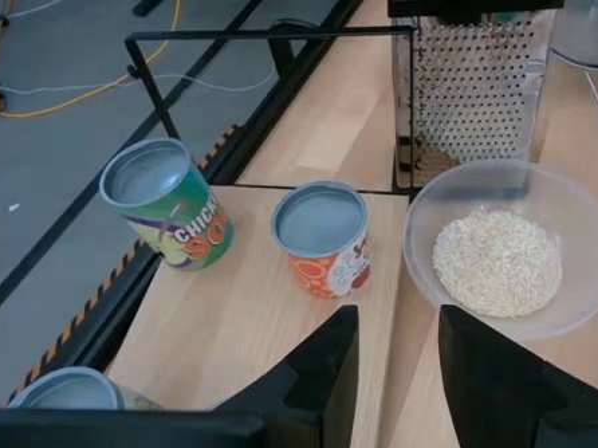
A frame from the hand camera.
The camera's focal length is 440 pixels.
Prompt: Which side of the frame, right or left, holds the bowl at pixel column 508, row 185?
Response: right

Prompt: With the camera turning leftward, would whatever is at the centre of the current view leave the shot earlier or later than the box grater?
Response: later

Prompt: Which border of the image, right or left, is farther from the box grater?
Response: left

